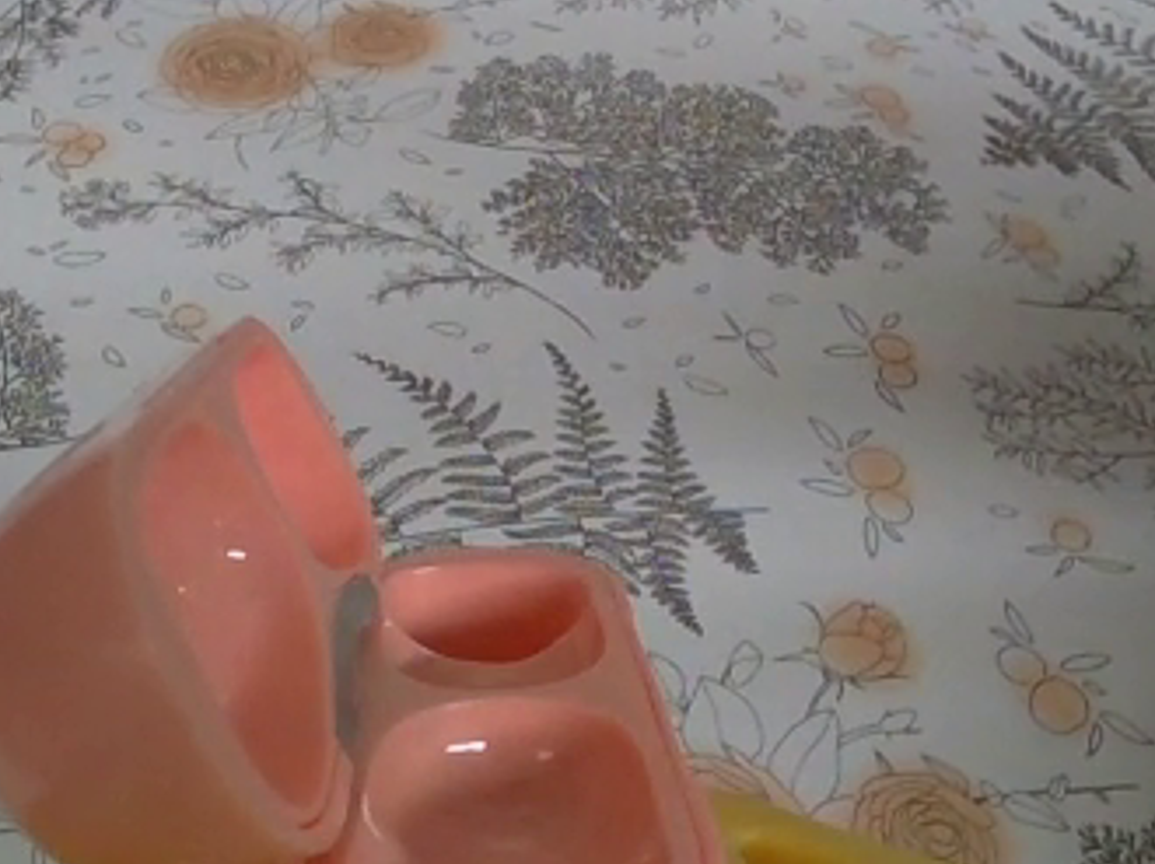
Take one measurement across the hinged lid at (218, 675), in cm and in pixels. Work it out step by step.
Actual size ≈ 2.1 cm
Endpoints: (57, 464), (337, 831)
Size in the image = √((337 - 57)² + (831 - 464)²) = 462 px
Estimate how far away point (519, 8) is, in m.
0.400
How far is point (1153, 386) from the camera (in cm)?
32.3
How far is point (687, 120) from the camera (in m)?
0.373
